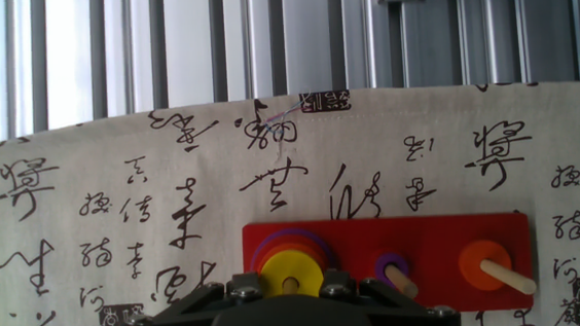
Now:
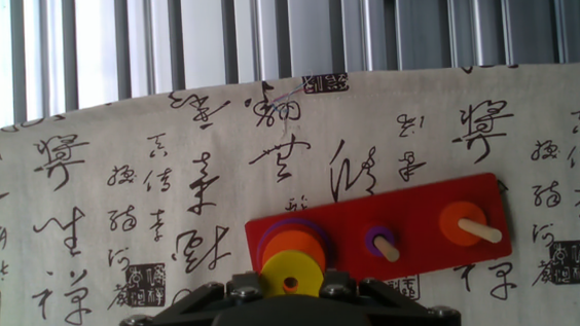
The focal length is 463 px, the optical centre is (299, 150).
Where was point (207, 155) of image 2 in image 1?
[192, 181]
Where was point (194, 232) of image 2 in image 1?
[177, 269]
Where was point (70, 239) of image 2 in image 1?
[37, 276]
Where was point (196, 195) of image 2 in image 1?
[180, 227]
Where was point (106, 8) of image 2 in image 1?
[81, 17]
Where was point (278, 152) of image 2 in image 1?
[271, 178]
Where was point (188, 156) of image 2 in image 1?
[171, 182]
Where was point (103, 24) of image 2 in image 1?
[77, 34]
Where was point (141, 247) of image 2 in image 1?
[117, 285]
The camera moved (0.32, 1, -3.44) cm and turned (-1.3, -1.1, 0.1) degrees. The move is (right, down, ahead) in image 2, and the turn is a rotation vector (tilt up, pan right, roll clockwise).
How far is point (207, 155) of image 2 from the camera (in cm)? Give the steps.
In image 1: (192, 181)
Lens distortion: small
With the camera's turn undone = (192, 181) rotated by (1.3, 1.1, -0.1) degrees = (201, 171)
Parallax in y = 171 - 155 = 16 px
Pixels from centre = 171 - 150 = 21 px
Depth = (focal length * move down - pixels from centre * move ahead) / parallax = (463 * 1 - 21 * (-3.44)) / 16 = (463 - (-72.24)) / 16 = 535.24 / 16 = 33.5 cm
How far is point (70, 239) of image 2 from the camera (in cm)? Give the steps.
In image 1: (37, 276)
Lens distortion: small
With the camera's turn undone = (37, 276) rotated by (1.3, 1.1, -0.1) degrees = (50, 264)
Parallax in y = 264 - 239 = 25 px
Pixels from centre = 264 - 150 = 114 px
Depth = (focal length * move down - pixels from centre * move ahead) / parallax = (463 * 1 - 114 * (-3.44)) / 25 = (463 - (-392.16)) / 25 = 855.16 / 25 = 34.2 cm
